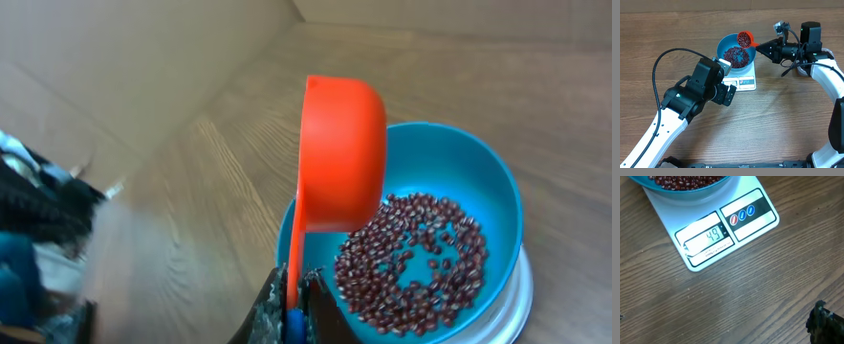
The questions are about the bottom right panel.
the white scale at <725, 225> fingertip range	0.204 meters.
